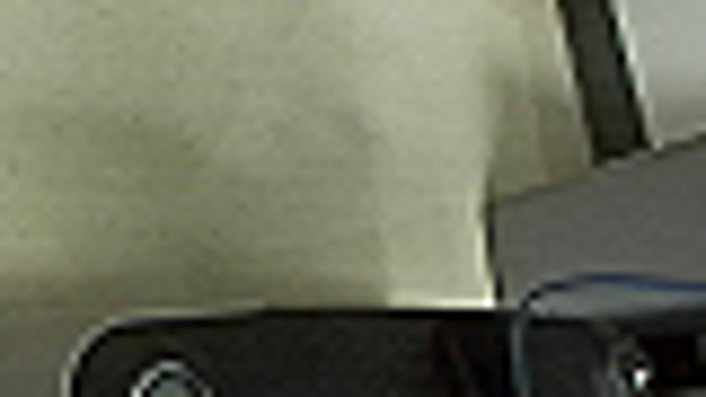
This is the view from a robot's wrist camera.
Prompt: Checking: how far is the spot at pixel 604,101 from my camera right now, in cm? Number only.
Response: 174.6

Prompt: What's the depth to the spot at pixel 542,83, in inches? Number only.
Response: 64.1

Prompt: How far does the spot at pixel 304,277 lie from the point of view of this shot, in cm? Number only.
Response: 97.3

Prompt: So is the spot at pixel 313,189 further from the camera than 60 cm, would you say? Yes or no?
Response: yes

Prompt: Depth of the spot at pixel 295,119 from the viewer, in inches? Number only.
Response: 41.0

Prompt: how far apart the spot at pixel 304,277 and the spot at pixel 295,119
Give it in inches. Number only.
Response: 8.3

